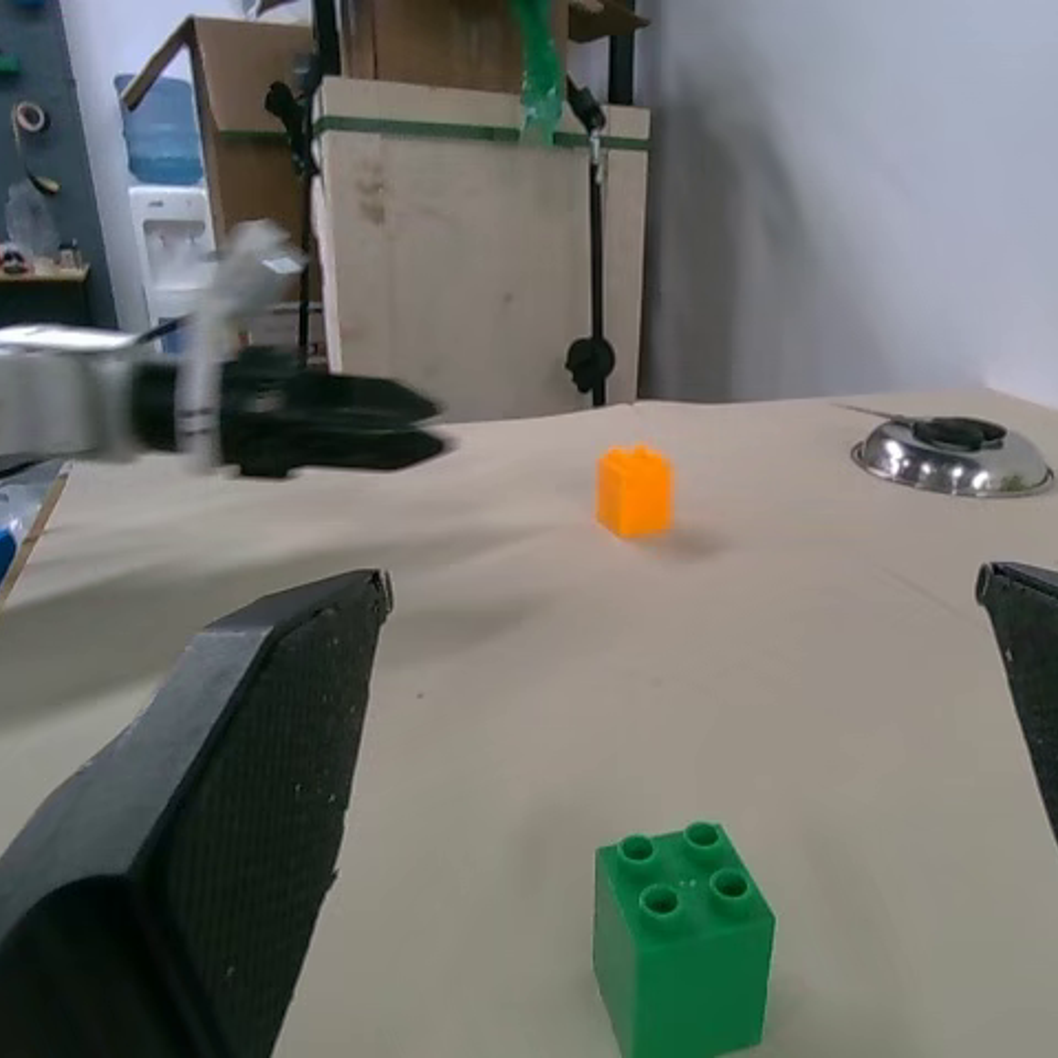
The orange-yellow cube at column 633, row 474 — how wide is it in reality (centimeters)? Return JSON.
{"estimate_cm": 4.3}
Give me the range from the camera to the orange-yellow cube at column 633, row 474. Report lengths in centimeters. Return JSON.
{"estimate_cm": 48.5}
